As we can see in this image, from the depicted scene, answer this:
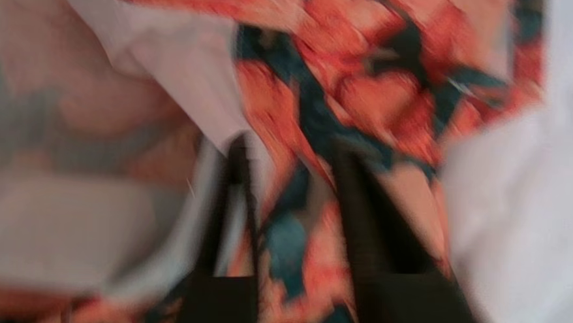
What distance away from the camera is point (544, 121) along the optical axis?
0.255 meters

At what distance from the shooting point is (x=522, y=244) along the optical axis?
275 mm

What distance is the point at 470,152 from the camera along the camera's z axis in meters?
0.279

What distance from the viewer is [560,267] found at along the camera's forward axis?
0.268 m

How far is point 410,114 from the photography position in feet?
0.855

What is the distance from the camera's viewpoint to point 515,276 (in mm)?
281

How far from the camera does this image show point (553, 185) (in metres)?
0.259

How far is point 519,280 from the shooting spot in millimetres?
280

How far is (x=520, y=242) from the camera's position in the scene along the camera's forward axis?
275mm
